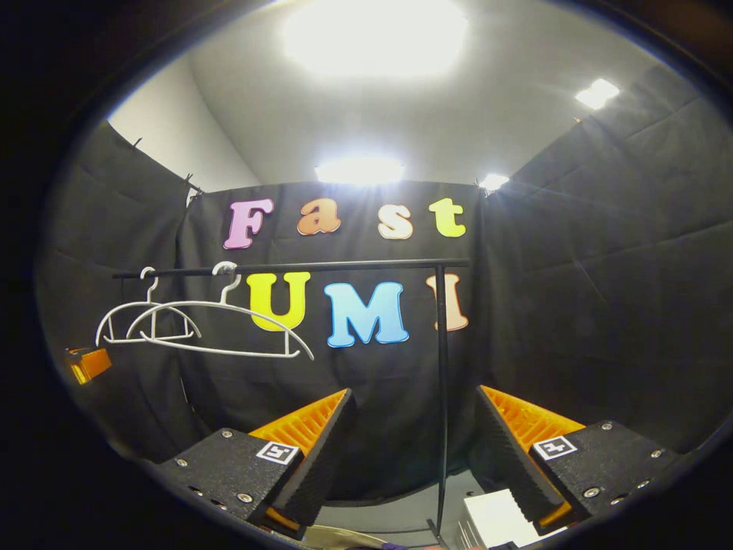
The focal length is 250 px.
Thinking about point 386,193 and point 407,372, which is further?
point 386,193

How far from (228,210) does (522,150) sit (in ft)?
9.86

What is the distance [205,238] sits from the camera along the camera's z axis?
117.1 centimetres

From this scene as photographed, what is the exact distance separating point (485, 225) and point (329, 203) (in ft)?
2.92

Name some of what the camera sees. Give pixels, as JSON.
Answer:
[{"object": "rail", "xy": [305, 268]}]

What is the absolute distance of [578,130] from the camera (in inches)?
18.99

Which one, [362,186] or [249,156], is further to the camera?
[249,156]

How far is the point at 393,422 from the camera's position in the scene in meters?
0.90

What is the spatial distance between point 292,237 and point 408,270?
61.8 centimetres

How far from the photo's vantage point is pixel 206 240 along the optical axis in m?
1.17

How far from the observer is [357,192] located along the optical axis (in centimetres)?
130.7

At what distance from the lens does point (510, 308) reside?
96.6 centimetres

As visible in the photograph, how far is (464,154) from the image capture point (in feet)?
7.94

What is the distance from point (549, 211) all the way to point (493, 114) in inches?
70.78

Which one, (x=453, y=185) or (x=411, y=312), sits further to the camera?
(x=453, y=185)

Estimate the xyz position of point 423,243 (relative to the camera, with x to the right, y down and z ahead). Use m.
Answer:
(0.285, -0.184, 1.207)

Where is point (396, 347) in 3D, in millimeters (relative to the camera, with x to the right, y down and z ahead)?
(124, 363, 1024)

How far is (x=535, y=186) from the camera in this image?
2.665 feet
